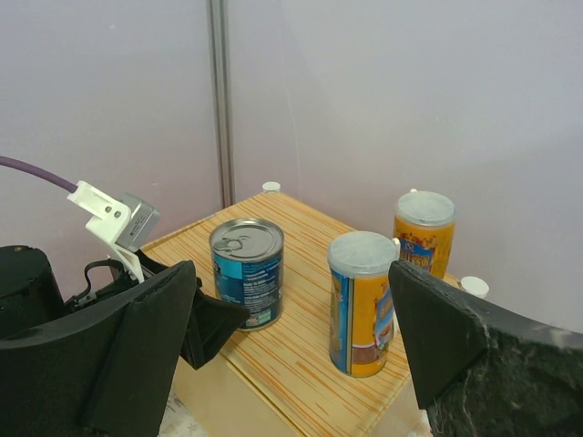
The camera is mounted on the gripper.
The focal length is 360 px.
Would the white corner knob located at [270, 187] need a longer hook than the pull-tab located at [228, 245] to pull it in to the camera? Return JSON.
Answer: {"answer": "yes"}
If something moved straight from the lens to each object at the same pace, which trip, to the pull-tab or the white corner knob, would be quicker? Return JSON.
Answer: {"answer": "the pull-tab"}
